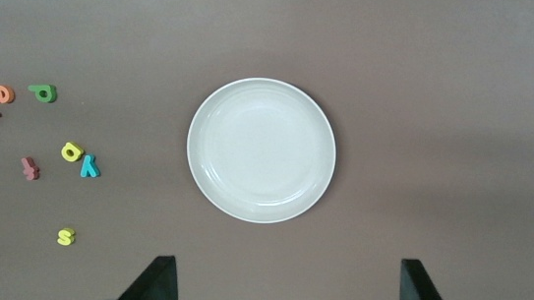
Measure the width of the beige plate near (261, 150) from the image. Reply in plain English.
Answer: The width across the beige plate near (261, 150) works out to 20.1 cm.
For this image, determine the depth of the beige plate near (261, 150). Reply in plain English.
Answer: The depth of the beige plate near (261, 150) is 52.4 cm.
